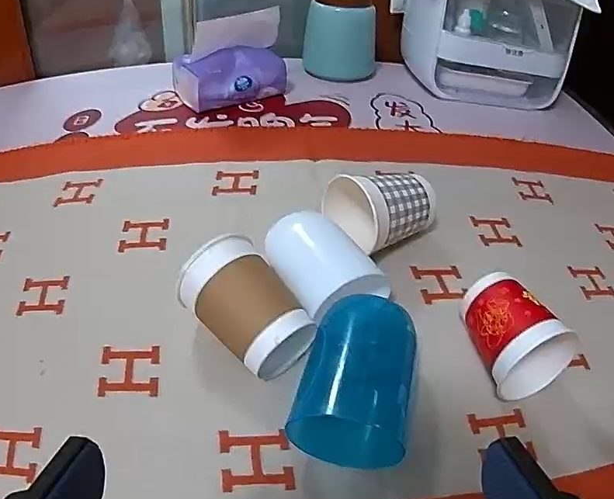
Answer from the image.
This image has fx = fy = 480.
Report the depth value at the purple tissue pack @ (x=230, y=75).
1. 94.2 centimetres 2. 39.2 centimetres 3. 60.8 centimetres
3.
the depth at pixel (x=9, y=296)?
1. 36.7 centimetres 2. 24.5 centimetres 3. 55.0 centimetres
1.
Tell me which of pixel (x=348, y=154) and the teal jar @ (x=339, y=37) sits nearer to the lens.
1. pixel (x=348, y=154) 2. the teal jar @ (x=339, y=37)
1.
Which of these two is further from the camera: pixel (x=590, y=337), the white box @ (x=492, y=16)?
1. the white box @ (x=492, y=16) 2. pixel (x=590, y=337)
1.
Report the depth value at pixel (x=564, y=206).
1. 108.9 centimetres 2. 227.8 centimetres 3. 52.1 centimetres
3.
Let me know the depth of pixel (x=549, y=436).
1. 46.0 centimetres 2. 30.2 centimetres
2.
